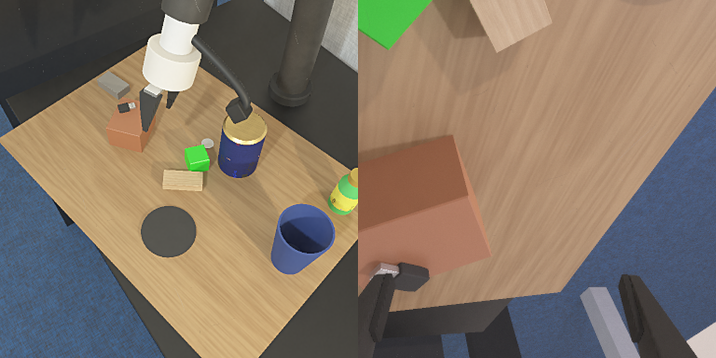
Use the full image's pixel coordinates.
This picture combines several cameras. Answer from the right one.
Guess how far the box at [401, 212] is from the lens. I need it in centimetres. 19.8
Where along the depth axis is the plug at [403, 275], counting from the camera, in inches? 8.7
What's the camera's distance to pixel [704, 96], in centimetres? 28.5
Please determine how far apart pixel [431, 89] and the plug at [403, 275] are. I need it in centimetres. 10.8
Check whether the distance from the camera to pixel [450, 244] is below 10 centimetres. No
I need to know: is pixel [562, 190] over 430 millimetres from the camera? No
